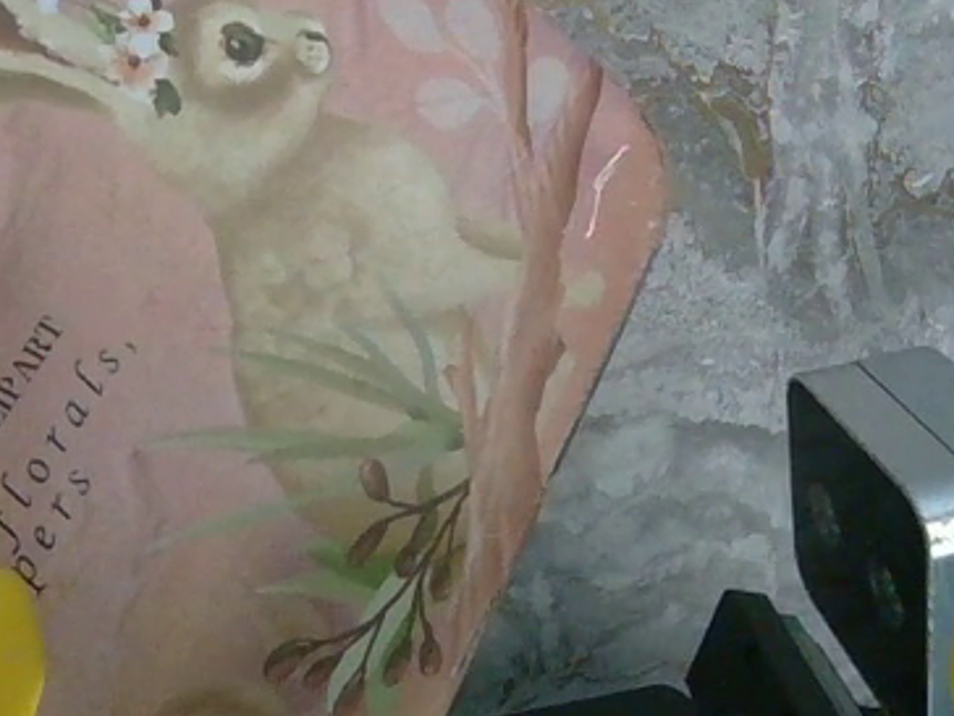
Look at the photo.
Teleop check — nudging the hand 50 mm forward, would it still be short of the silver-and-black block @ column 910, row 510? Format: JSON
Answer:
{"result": false}
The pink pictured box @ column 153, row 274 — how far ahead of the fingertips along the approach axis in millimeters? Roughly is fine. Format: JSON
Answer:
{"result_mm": 24}
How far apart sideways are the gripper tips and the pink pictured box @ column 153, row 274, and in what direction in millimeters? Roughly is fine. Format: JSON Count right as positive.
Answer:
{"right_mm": -35}
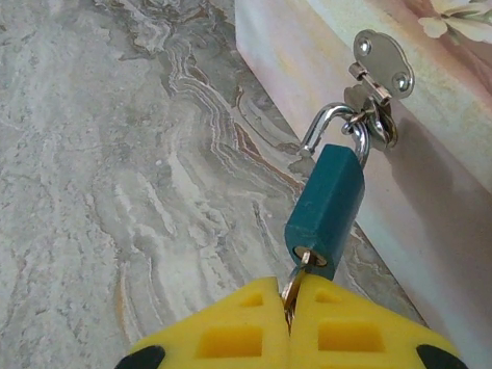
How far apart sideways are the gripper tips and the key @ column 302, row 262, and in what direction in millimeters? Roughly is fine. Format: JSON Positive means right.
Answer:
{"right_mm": 3}
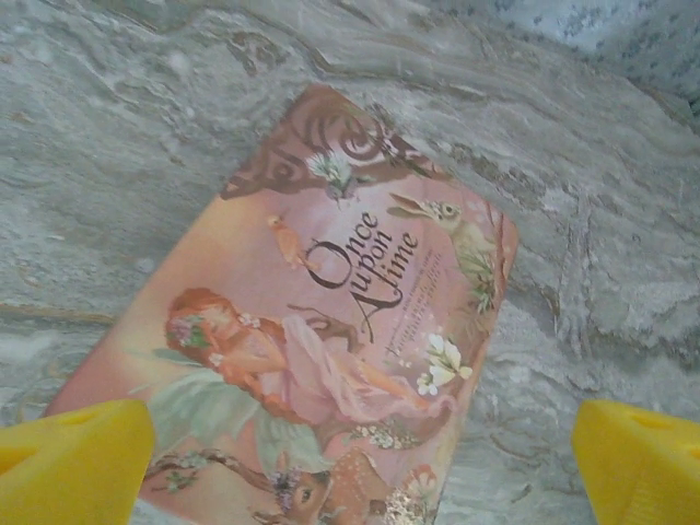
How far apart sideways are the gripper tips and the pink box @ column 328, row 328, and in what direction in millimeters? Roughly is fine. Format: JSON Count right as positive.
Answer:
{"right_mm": -17}
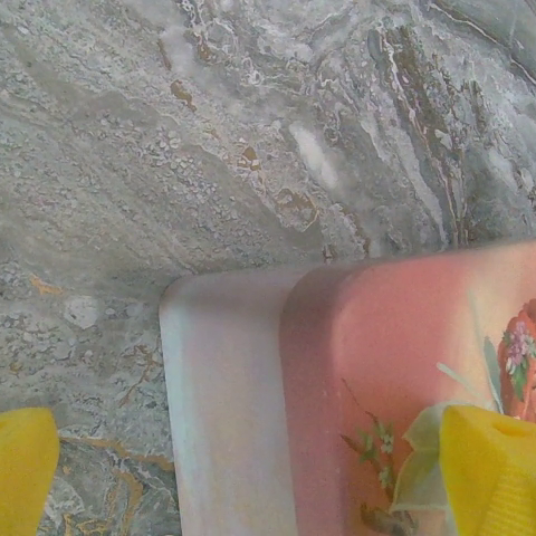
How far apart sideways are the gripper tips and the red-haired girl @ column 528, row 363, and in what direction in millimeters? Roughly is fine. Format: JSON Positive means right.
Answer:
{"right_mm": 75}
